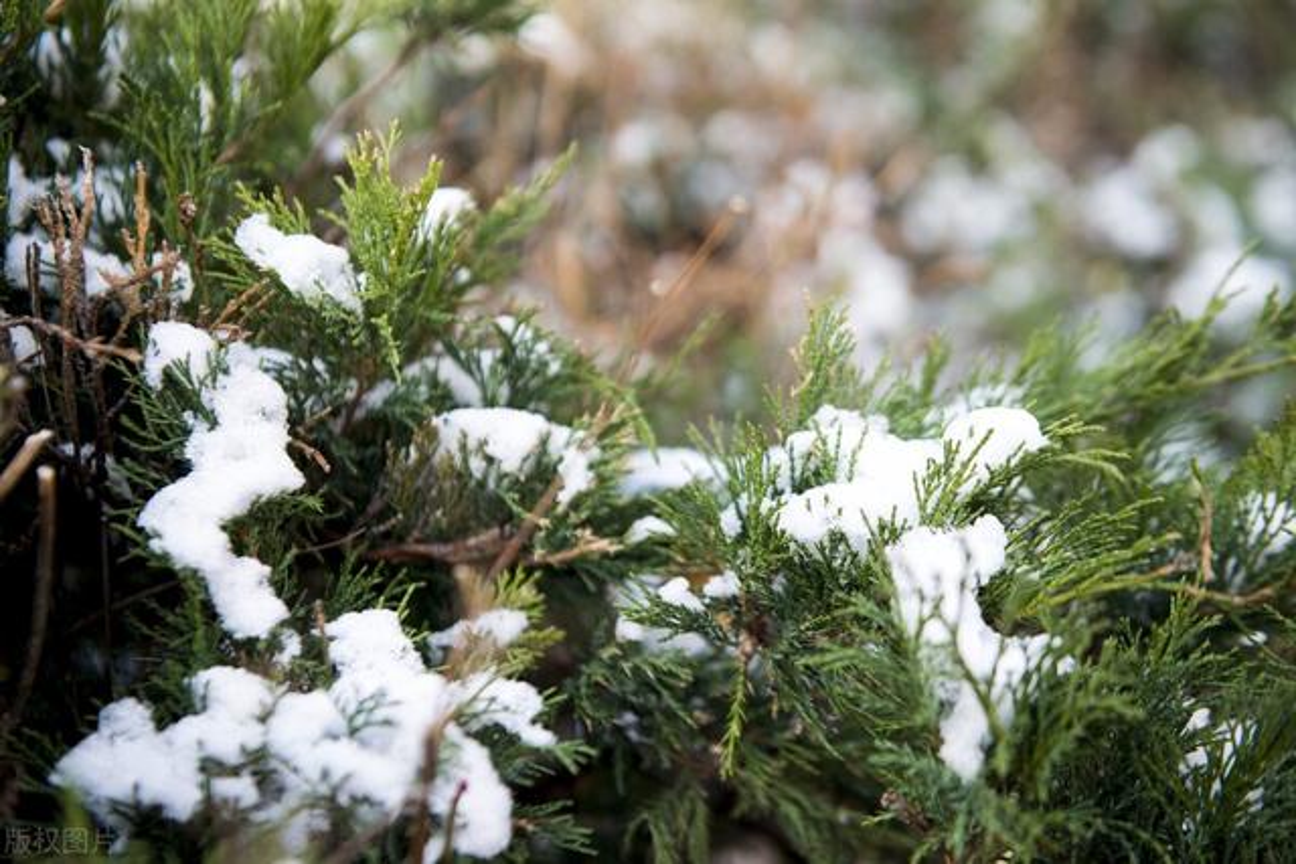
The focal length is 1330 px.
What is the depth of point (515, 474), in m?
0.49
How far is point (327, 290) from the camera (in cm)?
44.7
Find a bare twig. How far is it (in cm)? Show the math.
Pixel: (448, 549)
Endpoints: (371, 555), (507, 541)
Size in the image = sqrt((507 - 371)**2 + (555 - 541)**2) = 137 px
Physical size ~ 5.0 cm
Depth = focal length * physical size / size in the image = 1330 * 5.0 / 137 = 48.5 cm
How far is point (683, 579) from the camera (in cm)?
47.5
